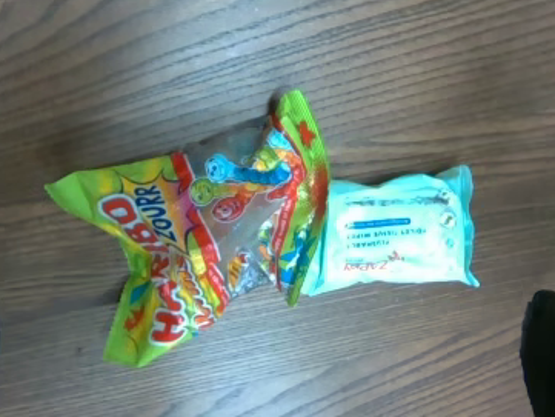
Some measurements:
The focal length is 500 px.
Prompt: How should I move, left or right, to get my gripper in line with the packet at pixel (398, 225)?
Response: right

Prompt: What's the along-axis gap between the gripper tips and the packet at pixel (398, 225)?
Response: ~20.4 cm

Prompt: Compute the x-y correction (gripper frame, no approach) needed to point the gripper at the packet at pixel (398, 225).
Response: right by 9.8 cm / down by 12.5 cm

